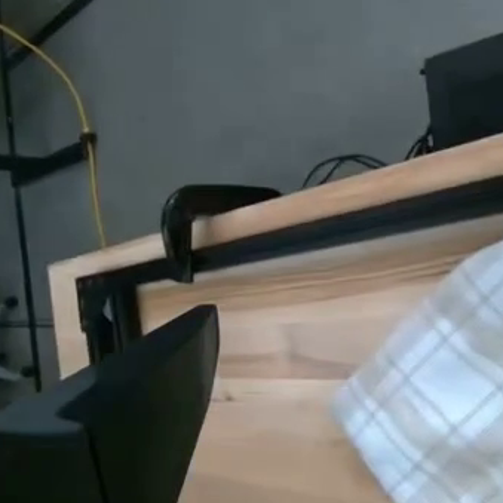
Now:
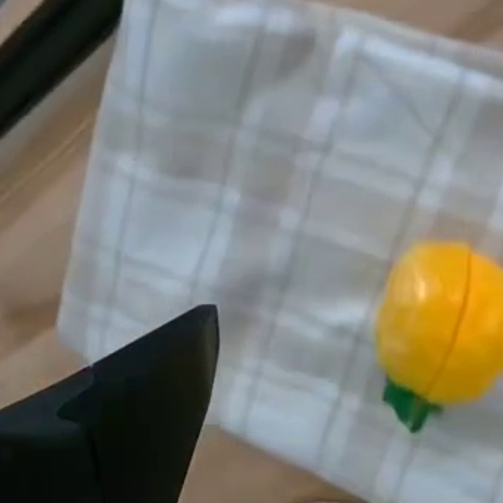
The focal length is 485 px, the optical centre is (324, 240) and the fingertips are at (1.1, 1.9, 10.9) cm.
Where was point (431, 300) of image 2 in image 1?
out of view
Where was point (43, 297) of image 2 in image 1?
[324, 358]
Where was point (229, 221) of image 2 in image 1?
out of view
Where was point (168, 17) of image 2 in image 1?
out of view
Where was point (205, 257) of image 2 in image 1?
[472, 416]
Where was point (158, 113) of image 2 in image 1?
[492, 314]
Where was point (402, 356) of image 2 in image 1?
out of view
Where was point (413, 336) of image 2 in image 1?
out of view
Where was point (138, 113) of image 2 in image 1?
[476, 305]
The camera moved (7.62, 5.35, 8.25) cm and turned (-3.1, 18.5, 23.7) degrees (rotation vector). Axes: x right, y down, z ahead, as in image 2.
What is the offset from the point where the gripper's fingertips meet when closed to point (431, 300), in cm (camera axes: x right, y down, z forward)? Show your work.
Same point in image 1: out of view, so can't triangulate
Estimated depth ≈ 14.8 cm
Right of the camera = (x − centre x) × depth ÷ focal length = (431 − 324) × 14.8 ÷ 485 = 3.3 cm
Down from the camera = (y − centre y) × depth ÷ focal length = (300 − 240) × 14.8 ÷ 485 = 1.8 cm
From the fingertips = (right, down, depth) − fingertips = (3.3, 1.8, 14.8) − (1.1, 1.9, 10.9) = (2.2, -0.1, 3.9) cm
Would closing now pinch that exact spot? no
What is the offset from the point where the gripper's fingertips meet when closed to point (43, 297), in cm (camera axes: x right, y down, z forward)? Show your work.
Same point in image 1: (324, 358)
Lens distortion: small
With the camera's turn undone = (324, 358) rotated by (3.1, -18.5, -23.7) degrees = (212, 357)
Disparity in x = 212 − 43 = 169 px
Pixels from centre = 212 − 324 = -112 px
Depth = (focal length × move right − pixels from centre × move ahead) ÷ disparity = (485 × 7.62 − (-112) × 8.25) ÷ 169 = (3695.7 − (-924)) ÷ 169 = 4619.7 ÷ 169 = 27.3 cm
Right of the camera = (x − centre x) × depth ÷ focal length = (43 − 324) × 27.3 ÷ 485 = -15.8 cm
Down from the camera = (y − centre y) × depth ÷ focal length = (297 − 240) × 27.3 ÷ 485 = 3.2 cm
From the fingertips = (right, down, depth) − fingertips = (-15.8, 3.2, 27.3) − (1.1, 1.9, 10.9) = (-16.9, 1.3, 16.4) cm
Would closing now pinch that exact spot? no
